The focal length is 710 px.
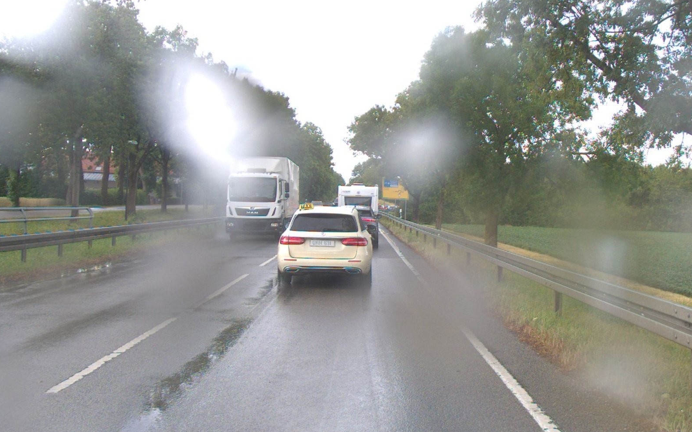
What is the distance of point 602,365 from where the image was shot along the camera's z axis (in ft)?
21.3

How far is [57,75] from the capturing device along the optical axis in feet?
118

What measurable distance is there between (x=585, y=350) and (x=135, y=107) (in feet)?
113

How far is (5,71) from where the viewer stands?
36.9 meters

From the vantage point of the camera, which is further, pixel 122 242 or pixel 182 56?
pixel 182 56

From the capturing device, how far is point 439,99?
27016 mm

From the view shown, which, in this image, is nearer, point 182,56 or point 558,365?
point 558,365

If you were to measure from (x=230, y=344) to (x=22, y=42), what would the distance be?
112 feet

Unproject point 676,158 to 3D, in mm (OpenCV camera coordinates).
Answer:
(7593, -1252, 15898)

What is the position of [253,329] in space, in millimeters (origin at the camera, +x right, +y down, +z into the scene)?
(-1147, 1336, 8823)

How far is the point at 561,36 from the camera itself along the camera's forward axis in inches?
499

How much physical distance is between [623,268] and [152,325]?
27.4m

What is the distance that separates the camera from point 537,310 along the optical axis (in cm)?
946

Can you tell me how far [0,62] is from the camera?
3764 cm

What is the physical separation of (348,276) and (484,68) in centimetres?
1689

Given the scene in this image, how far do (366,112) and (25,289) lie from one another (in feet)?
184

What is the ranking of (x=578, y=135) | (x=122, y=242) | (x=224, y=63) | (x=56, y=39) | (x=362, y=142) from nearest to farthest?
1. (x=122, y=242)
2. (x=578, y=135)
3. (x=56, y=39)
4. (x=224, y=63)
5. (x=362, y=142)

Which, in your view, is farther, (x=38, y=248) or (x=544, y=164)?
(x=544, y=164)

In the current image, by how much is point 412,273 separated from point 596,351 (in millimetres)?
9249

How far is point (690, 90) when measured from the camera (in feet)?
37.1

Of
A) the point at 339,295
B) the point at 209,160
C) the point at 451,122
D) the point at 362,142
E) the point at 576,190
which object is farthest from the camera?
the point at 362,142

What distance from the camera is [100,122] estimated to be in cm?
3804

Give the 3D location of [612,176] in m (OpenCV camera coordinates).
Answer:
(10.53, -1.47, 27.49)
